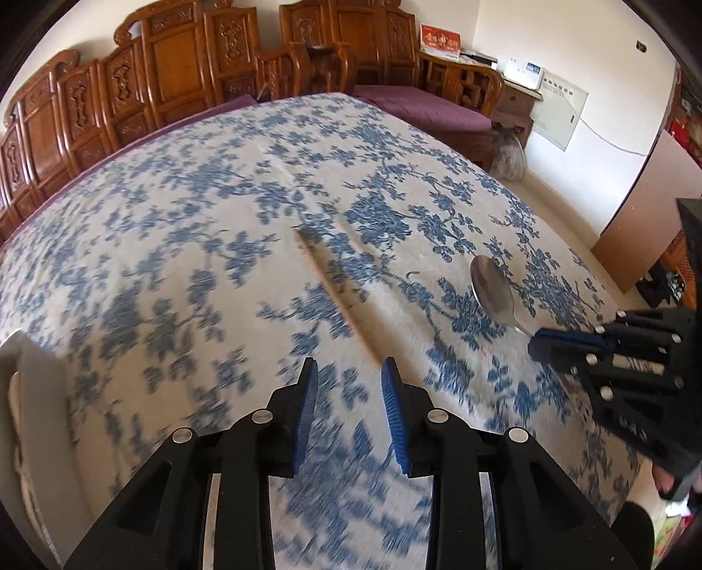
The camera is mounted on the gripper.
Operator: Depth to the surface at (338, 148), please. Measure in centimetres.
Robot: 30.3 cm
Operator: What distance is the surface at (209, 174) from the camera at in centimetres?
Robot: 26.7 cm
Operator: Is the camera closer to the surface at (190, 122) than to the surface at (360, 437)? (yes/no)
Robot: No
